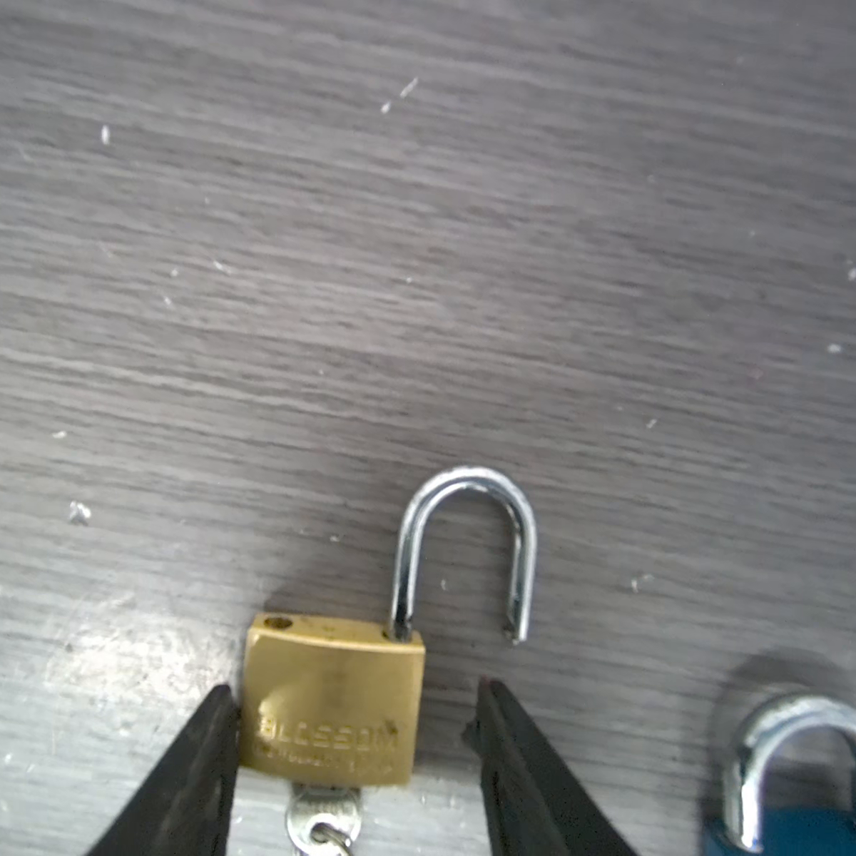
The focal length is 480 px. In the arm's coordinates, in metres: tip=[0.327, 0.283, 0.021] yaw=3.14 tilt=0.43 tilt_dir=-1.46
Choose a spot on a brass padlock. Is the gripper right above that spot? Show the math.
Brass padlock: at (332, 705)
Where the gripper would land: (355, 708)
Offset right in the picture ≈ -0.004 m
Offset up in the picture ≈ 0.002 m
Picture right, in the arm's axes = (cos(yaw), sin(yaw)) = (cos(3.14), sin(3.14)) = (-1.000, 0.002)
Picture up, in the arm's axes = (-sin(yaw), cos(yaw)) = (-0.002, -1.000)
Move = offset right · picture right + offset up · picture up = -0.004 · (-1.000, 0.002) + 0.002 · (-0.002, -1.000) = (0.004, -0.002) m
Goal = tip + move = (0.327, 0.283) + (0.004, -0.002) = (0.331, 0.281) m
Distance to move = √(0.004² + (-0.002)²) = 0.004 m
Lined up (within 0.02 m)? 0.004 < 0.02, so yes
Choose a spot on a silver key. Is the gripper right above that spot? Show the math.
Silver key: at (322, 812)
Where the gripper would land: (355, 708)
Offset right in the picture ≈ -0.007 m
Offset up in the picture ≈ -0.022 m
Picture right, in the arm's axes = (cos(yaw), sin(yaw)) = (cos(3.14), sin(3.14)) = (-1.000, 0.002)
Picture up, in the arm's axes = (-sin(yaw), cos(yaw)) = (-0.002, -1.000)
Move = offset right · picture right + offset up · picture up = -0.007 · (-1.000, 0.002) + (-0.022) · (-0.002, -1.000) = (0.007, 0.022) m
Goal = tip + move = (0.327, 0.283) + (0.007, 0.022) = (0.334, 0.305) m
Distance to move = √(0.007² + 0.022²) = 0.023 m
Lined up (within 0.02 m)? 0.023 ≥ 0.02, so no
